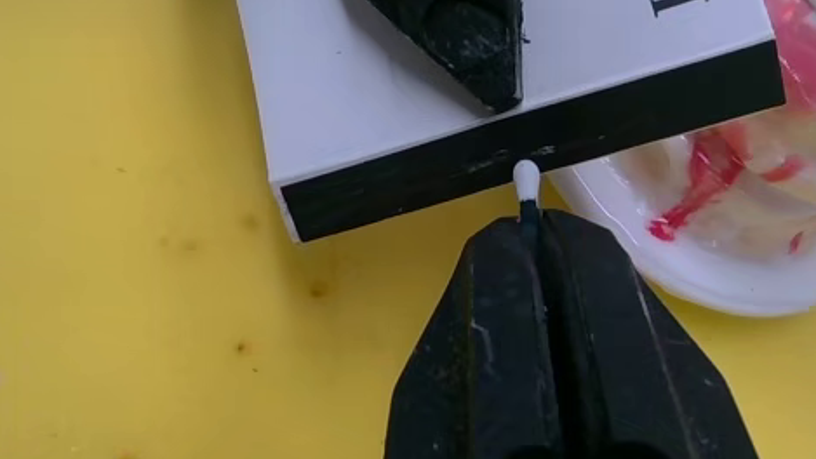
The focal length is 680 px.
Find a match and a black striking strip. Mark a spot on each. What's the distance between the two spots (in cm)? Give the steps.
Match: pixel (524, 181), depth ≈ 11.0 cm
Black striking strip: pixel (613, 124), depth ≈ 10.8 cm
Difference across the image ≈ 1.7 cm
Depth difference = 11.0 − 10.8 = 0.2 cm
Straight-line distance = √(difference across the image² + depth difference²) = √(1.7² + 0.2²) = 1.7 cm
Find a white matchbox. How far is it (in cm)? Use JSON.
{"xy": [588, 37], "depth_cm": 10.6}
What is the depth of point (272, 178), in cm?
11.0
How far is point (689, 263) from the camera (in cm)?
17.5
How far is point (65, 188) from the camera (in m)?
0.138
